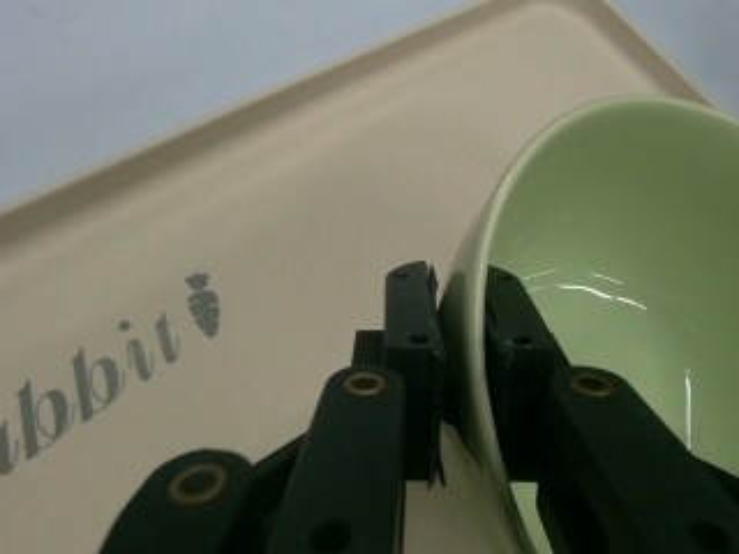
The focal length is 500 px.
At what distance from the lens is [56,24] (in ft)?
0.585

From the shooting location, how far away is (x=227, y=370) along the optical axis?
14.4 centimetres

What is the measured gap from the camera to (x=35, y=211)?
140 millimetres

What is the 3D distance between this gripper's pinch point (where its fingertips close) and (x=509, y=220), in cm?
2.6

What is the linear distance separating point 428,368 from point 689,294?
10.1 cm

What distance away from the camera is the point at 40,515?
0.121m

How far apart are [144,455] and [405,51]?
0.175 m

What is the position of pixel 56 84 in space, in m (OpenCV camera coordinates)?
(-0.102, -0.063, 0.169)

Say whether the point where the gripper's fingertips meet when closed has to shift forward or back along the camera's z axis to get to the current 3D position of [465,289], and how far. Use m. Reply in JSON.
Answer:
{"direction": "back", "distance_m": 0.033}

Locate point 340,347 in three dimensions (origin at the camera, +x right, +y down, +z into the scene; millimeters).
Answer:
(-9, 22, 156)

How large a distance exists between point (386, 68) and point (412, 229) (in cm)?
7.3

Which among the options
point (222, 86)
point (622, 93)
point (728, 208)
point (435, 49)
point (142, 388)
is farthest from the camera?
point (622, 93)

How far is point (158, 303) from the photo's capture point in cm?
14.7

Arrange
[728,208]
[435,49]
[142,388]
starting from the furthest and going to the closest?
[435,49] → [142,388] → [728,208]

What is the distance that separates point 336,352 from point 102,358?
0.063 metres

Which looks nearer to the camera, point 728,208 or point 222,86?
point 728,208

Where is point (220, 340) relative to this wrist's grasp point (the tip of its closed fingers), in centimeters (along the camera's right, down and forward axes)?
(-5.9, 1.1, 3.5)

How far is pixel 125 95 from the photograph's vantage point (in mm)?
174

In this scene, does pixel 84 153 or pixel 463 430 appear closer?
pixel 463 430

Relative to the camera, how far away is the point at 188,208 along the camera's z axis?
0.526ft

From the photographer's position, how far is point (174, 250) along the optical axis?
0.154m

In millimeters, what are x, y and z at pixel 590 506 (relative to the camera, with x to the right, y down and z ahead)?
(27, 28, 59)

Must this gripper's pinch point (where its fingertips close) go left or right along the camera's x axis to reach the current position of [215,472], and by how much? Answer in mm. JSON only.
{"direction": "left", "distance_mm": 34}

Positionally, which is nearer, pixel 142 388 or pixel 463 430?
pixel 463 430

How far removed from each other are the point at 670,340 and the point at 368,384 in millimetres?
114

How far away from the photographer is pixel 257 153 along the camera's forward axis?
17.5 cm

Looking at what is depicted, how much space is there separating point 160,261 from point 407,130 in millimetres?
104
